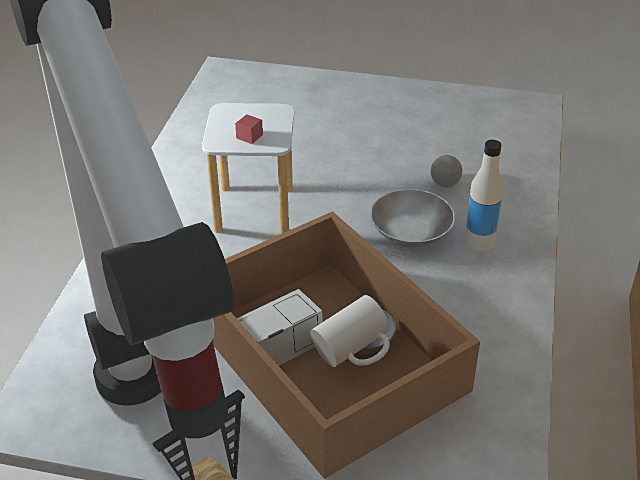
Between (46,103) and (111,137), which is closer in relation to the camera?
(111,137)

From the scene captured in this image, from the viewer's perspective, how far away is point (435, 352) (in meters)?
1.58

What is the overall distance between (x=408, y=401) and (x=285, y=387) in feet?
0.63

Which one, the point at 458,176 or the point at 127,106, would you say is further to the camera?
the point at 458,176

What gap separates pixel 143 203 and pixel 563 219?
85.43 inches

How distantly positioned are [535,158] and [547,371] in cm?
62.3

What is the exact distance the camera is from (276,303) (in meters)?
1.60

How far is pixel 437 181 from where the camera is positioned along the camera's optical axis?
76.71 inches

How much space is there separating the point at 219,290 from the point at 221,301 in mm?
13

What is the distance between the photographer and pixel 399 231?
1858mm

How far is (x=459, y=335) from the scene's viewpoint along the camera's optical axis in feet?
4.90

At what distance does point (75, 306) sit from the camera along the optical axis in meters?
1.71

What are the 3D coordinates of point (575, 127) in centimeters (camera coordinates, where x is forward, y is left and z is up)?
(326.5, -89.1, 39.2)

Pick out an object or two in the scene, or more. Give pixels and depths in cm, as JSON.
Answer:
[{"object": "mug", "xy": [352, 333], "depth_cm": 151.5}, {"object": "box", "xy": [284, 326], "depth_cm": 155.2}]

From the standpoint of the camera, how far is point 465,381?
151.6cm

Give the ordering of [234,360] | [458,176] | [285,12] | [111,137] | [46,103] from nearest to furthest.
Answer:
[111,137]
[234,360]
[458,176]
[46,103]
[285,12]

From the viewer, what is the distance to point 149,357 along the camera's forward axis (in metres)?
1.53

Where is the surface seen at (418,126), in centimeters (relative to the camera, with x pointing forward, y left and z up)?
(214.9, -22.6, 26.1)
